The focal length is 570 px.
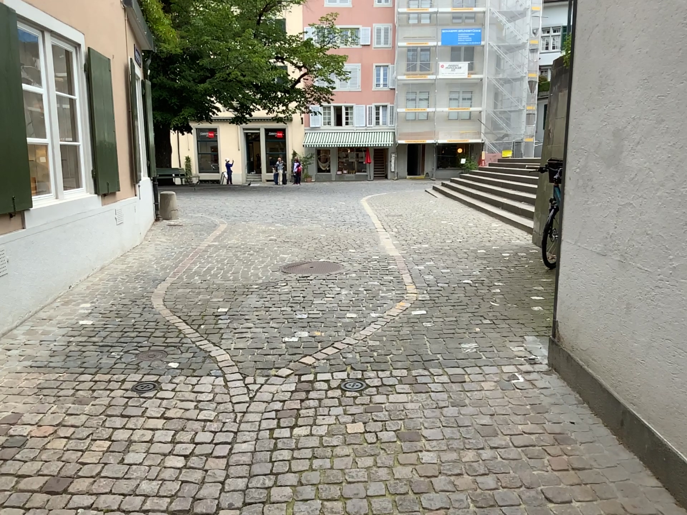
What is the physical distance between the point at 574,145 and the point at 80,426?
9.52 ft

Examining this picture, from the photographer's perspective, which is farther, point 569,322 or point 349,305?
point 349,305

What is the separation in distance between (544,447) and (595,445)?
0.77ft

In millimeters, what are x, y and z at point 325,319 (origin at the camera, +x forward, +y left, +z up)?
(4418, 101, -475)

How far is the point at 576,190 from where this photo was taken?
303cm

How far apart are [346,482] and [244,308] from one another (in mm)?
2510

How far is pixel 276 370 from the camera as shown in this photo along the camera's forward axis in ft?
11.4

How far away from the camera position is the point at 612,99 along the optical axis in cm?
270

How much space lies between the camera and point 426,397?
307 cm

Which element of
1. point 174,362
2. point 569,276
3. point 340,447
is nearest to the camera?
point 340,447

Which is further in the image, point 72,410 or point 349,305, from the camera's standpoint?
point 349,305

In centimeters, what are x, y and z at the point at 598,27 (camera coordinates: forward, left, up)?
(281, -128, 113)

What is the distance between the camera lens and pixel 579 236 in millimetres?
3023

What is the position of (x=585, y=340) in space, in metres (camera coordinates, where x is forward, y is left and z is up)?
(2.98, -1.29, -0.43)

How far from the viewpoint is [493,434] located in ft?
8.73

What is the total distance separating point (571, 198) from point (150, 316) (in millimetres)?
3160

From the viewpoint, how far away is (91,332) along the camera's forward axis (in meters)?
4.08

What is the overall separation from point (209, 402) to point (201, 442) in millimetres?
407

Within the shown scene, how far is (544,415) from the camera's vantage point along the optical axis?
2820 millimetres

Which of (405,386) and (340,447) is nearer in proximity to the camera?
(340,447)

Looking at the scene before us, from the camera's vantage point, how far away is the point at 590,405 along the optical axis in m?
2.87

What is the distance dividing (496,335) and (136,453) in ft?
8.12

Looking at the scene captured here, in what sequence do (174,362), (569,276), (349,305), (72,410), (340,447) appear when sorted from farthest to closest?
(349,305) > (174,362) > (569,276) > (72,410) > (340,447)
